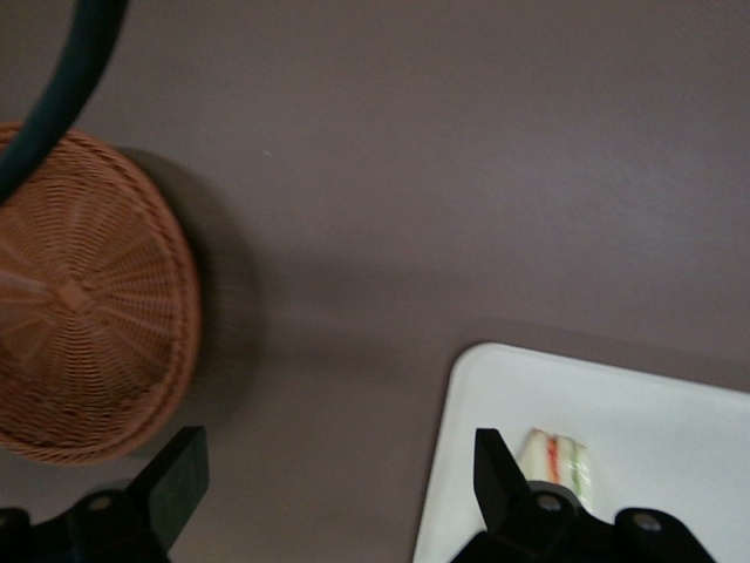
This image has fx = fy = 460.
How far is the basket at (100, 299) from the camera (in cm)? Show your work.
Actual size ≈ 26.8 cm
Edge pixels: (100, 142), (100, 461)
Apparent size = 461 − 142 = 319 px
Depth = focal length × actual size ÷ apparent size = 460 × 26.8 ÷ 319 = 38.6 cm
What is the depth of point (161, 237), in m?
0.348
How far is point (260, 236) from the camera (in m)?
0.397
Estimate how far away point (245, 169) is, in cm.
39.1
